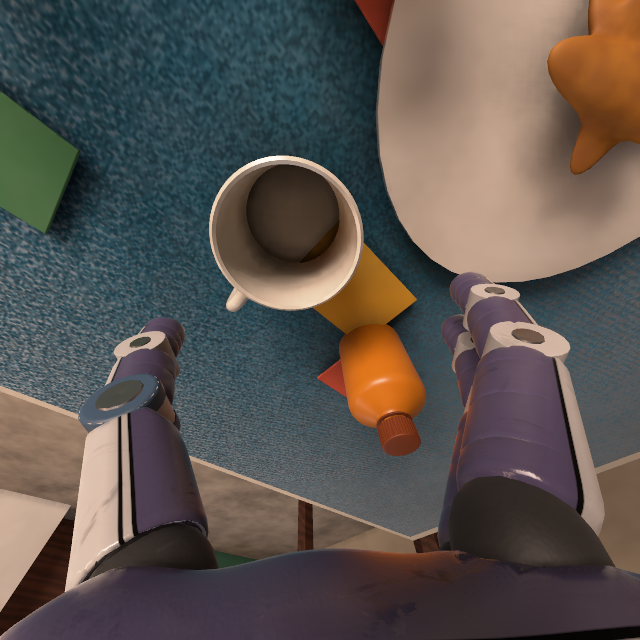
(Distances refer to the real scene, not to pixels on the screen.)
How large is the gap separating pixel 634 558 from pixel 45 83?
3025mm

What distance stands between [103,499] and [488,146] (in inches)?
11.36

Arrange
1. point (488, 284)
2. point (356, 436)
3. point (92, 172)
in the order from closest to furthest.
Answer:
1. point (488, 284)
2. point (92, 172)
3. point (356, 436)

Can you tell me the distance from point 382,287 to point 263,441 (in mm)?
347

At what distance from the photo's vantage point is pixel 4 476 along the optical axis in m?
1.875

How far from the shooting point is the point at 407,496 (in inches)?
23.63

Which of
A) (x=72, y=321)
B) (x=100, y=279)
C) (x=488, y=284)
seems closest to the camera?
(x=488, y=284)

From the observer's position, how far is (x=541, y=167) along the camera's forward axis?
0.210 m

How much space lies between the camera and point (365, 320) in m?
0.306

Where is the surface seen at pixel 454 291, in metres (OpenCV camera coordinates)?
(0.062, -0.013, 0.117)

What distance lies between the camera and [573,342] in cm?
35.6

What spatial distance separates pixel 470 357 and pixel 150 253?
0.294 m

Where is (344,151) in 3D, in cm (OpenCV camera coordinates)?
(2.1, -14.6, 22.0)

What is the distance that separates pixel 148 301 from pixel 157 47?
0.219m

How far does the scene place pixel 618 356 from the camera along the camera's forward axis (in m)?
0.376

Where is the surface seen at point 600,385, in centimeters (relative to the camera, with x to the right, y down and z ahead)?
(45.4, 10.6, 41.0)

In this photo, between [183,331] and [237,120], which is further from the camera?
[237,120]

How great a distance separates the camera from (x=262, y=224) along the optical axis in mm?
244

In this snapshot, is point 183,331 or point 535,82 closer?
point 183,331

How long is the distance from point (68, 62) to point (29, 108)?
0.050 m

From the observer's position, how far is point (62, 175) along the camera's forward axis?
21.1 cm

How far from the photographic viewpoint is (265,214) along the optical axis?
239 millimetres

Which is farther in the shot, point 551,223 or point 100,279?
point 100,279
